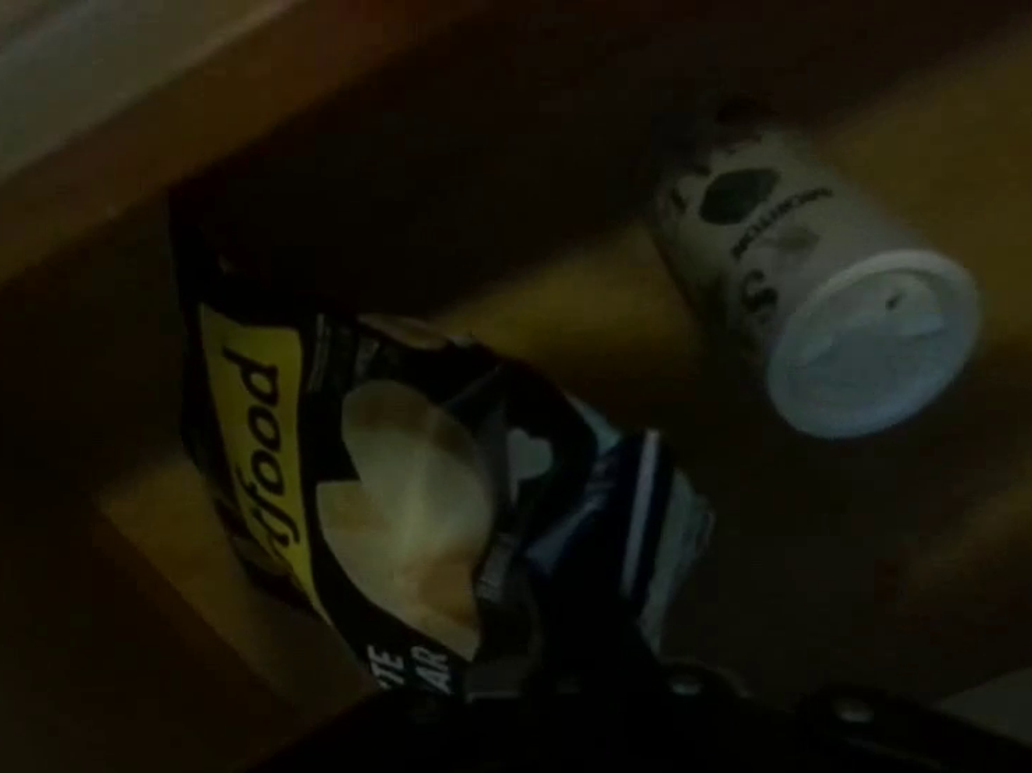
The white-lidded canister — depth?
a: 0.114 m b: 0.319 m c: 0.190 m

c

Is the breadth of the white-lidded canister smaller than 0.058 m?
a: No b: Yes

b

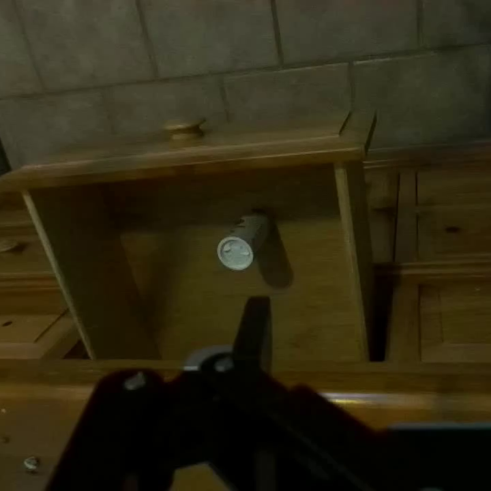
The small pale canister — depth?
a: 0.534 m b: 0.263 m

a

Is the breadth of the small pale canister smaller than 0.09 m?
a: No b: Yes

b

